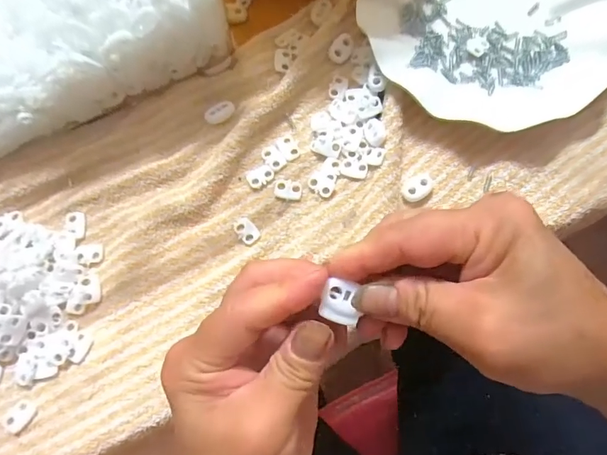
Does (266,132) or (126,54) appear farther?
(266,132)

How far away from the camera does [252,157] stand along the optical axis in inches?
11.95

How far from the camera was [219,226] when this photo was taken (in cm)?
29.2

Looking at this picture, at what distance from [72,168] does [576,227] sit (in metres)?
0.348

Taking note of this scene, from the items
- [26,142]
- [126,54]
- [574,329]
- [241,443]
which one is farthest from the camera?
[26,142]

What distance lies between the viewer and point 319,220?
28.7cm

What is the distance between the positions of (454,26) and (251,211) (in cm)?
20.7

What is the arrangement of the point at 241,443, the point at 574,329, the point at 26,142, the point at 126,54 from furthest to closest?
the point at 26,142
the point at 126,54
the point at 241,443
the point at 574,329

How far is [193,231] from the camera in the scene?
0.294 metres

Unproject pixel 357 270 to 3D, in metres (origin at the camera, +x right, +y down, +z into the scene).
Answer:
(0.023, 0.018, 0.177)

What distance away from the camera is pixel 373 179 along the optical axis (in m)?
0.285

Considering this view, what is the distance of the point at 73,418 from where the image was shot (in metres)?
0.272

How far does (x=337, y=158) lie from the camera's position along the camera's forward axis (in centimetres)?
29.5

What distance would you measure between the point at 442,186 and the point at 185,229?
179 millimetres

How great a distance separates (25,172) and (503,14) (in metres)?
0.366

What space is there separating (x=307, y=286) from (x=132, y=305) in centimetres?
15.8

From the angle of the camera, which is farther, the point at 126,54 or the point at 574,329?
the point at 126,54

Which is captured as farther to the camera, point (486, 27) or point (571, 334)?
point (486, 27)

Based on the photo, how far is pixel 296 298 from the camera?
173 millimetres

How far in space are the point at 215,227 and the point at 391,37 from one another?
7.28 inches

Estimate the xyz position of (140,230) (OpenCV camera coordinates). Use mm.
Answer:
(-108, 2, 291)

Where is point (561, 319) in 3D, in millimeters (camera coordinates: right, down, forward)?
(87, 31, 135)

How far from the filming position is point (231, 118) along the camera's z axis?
1.011 feet
